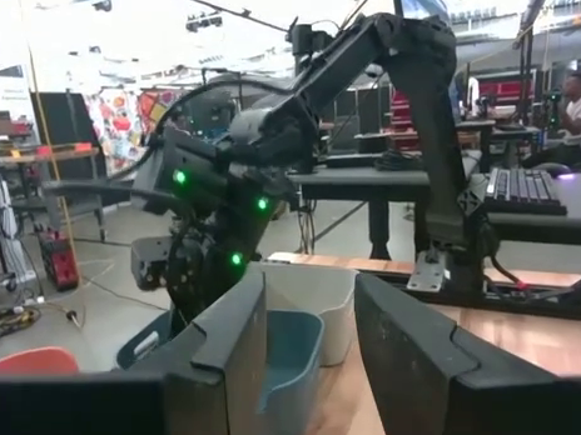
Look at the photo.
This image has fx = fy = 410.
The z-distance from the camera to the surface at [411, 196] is 1.0 meters.
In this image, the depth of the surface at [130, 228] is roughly 4.6 meters.
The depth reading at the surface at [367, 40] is 0.4 meters.
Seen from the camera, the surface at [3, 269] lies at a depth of 3.1 meters.
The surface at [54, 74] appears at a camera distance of 4.7 meters.
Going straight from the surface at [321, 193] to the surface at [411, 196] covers 0.2 meters.
